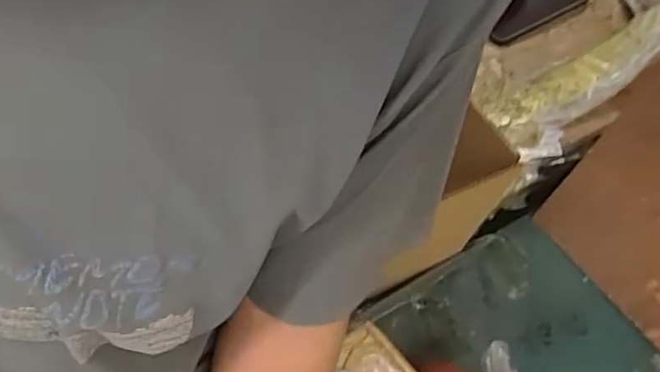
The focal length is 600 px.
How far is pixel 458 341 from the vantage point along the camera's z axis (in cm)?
79.8

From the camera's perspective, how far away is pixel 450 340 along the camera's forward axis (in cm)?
79.1

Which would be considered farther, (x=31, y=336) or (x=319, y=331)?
(x=319, y=331)

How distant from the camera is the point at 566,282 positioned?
0.84 meters

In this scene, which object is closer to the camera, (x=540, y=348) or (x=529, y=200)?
(x=540, y=348)

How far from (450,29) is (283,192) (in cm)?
8.4

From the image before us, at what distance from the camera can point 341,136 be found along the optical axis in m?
0.24

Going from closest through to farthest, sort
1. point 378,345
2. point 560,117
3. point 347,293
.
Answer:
1. point 347,293
2. point 378,345
3. point 560,117

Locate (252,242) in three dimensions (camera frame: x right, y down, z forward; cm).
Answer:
(-3.3, 2.4, 24.7)

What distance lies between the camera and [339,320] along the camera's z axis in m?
0.44

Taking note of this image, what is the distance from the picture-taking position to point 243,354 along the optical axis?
0.45 metres

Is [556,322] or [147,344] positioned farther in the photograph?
[556,322]

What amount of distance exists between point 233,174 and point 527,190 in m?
0.74

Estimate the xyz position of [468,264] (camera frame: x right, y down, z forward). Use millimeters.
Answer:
(182, 111, 880)

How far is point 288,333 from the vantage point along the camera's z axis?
437 mm

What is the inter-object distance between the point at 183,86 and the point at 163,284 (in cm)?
9.2

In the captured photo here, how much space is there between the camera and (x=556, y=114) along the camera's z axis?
0.86m

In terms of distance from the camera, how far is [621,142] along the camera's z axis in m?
0.81

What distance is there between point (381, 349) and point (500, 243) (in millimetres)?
360

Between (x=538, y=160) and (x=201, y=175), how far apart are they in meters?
0.70

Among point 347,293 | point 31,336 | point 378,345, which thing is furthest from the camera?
point 378,345

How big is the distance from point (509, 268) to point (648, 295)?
5.95 inches

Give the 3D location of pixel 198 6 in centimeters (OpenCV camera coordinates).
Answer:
(-4.4, -5.8, 19.6)
